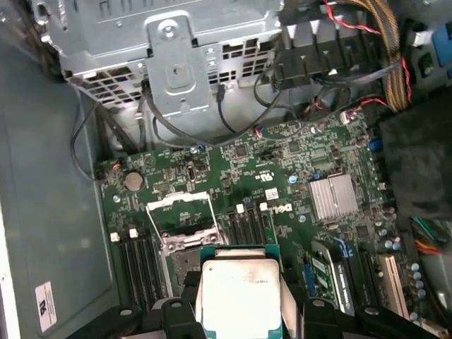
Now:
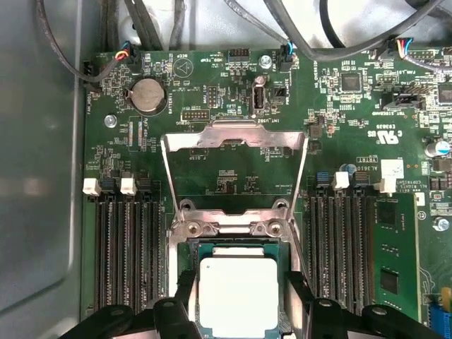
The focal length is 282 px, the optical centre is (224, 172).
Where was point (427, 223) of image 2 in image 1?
[295, 219]
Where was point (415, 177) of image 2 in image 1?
[284, 196]
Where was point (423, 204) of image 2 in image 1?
[291, 209]
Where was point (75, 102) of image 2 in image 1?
[96, 191]
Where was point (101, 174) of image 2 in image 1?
[117, 228]
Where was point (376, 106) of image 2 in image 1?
[257, 161]
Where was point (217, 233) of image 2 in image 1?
[185, 247]
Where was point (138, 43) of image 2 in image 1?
[122, 148]
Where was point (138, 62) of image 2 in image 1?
[124, 163]
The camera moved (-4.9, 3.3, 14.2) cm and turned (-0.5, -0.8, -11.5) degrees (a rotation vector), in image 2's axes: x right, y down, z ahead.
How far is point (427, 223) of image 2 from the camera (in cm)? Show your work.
Same point in image 1: (295, 219)
Lens distortion: small
With the camera's turn undone = (295, 219) rotated by (0.5, 0.8, 11.5) degrees = (288, 230)
Parallax in x = 288 - 427 = -139 px
Pixels from centre = 288 - 224 = 64 px
Depth = (focal length * move right - pixels from centre * move ahead) / parallax = (282 * (-4.9) - 64 * 14.2) / (-139) = (-1381.8 - 908.8) / (-139) = -2290.6 / (-139) = 16.5 cm
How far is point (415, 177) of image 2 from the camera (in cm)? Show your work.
Same point in image 1: (284, 196)
Lens distortion: small
With the camera's turn undone = (284, 196) rotated by (0.5, 0.8, 11.5) degrees = (282, 206)
Parallax in x = 282 - 415 = -133 px
Pixels from centre = 282 - 224 = 58 px
Depth = (focal length * move right - pixels from centre * move ahead) / parallax = (282 * (-4.9) - 58 * 14.2) / (-133) = (-1381.8 - 823.6) / (-133) = -2205.4 / (-133) = 16.6 cm
